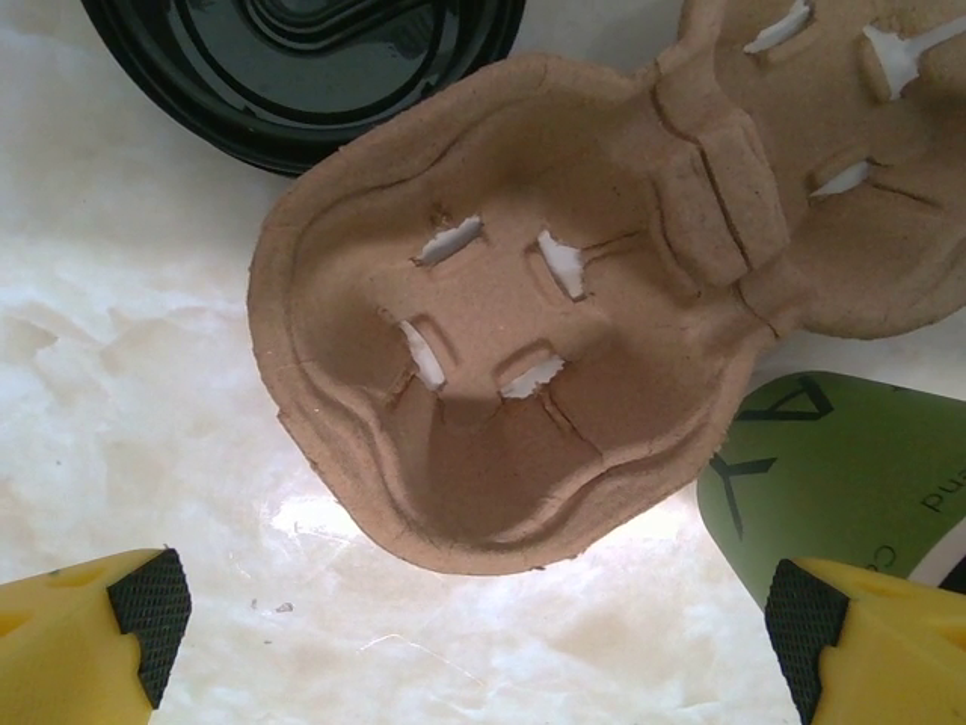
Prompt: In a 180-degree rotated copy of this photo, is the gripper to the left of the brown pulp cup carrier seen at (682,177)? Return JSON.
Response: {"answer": "no"}

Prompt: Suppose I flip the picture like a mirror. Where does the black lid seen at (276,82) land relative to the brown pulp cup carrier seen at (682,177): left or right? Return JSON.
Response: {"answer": "right"}

